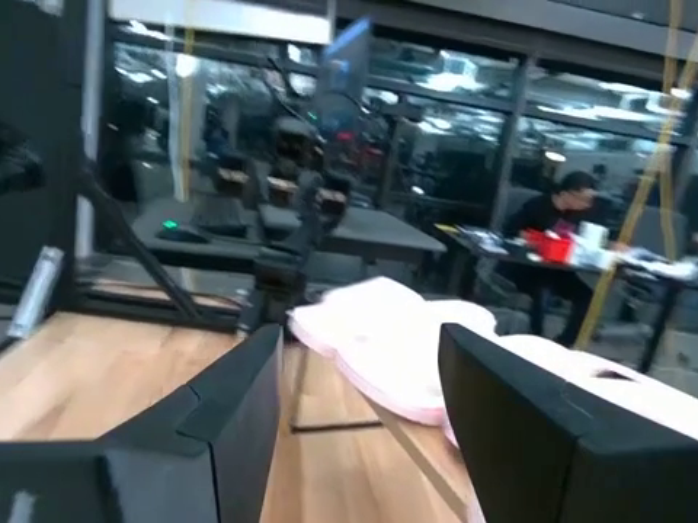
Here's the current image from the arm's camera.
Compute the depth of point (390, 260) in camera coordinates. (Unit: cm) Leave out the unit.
120
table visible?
yes
